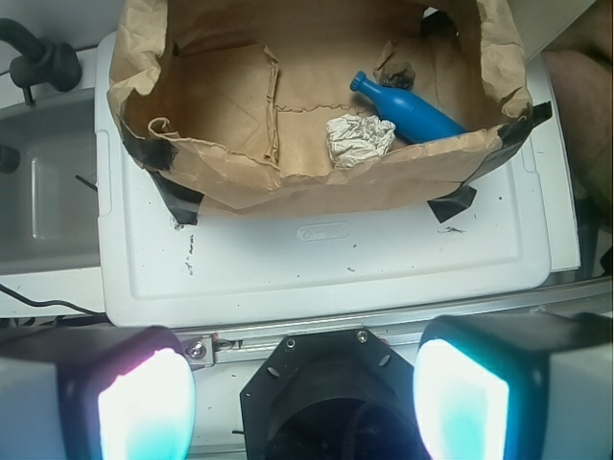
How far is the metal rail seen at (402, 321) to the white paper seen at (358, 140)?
16.5 cm.

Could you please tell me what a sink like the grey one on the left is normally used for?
It is normally used for washing things such as hands or dishes with running water.

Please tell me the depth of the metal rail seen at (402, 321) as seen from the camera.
27.7 cm.

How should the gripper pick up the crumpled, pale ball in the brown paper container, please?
Gently, with a light pinch.

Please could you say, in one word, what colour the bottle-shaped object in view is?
Blue

